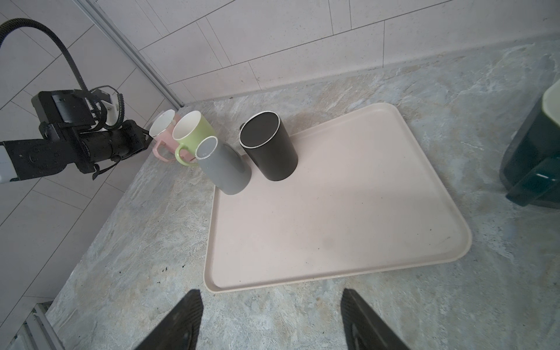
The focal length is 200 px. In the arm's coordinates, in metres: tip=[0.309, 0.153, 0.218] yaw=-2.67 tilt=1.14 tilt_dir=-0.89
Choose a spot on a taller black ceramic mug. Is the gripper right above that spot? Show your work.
Taller black ceramic mug: pixel (265, 141)
Going straight down, the gripper lands at: (335, 324)
Gap right in the image ≈ -0.047 m
Gap up in the image ≈ 0.226 m
Image right, in the arm's axes = (cos(yaw), sin(yaw)) = (cos(-2.67), sin(-2.67)) = (-0.891, -0.454)
Image up, in the arm's axes = (-sin(yaw), cos(yaw)) = (0.454, -0.891)
Move = gap right × image right + gap up × image up = -0.047 × (-0.891, -0.454) + 0.226 × (0.454, -0.891) = (0.144, -0.180) m
Target = tip + move = (0.309, 0.153) + (0.144, -0.180) = (0.453, -0.027) m
Distance to move = √(0.144² + (-0.180)²) = 0.231 m
Lined up (within 0.02 m)? 0.231 ≥ 0.02, so no
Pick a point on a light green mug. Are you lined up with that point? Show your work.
Light green mug: pixel (197, 130)
Going straight down, the gripper lands at: (335, 324)
Gap right in the image ≈ -0.211 m
Gap up in the image ≈ 0.337 m
Image right, in the arm's axes = (cos(yaw), sin(yaw)) = (cos(-2.67), sin(-2.67)) = (-0.891, -0.454)
Image up, in the arm's axes = (-sin(yaw), cos(yaw)) = (0.454, -0.891)
Move = gap right × image right + gap up × image up = -0.211 × (-0.891, -0.454) + 0.337 × (0.454, -0.891) = (0.341, -0.204) m
Target = tip + move = (0.309, 0.153) + (0.341, -0.204) = (0.650, -0.051) m
Distance to move = √(0.341² + (-0.204)²) = 0.397 m
Lined up (within 0.02 m)? 0.397 ≥ 0.02, so no
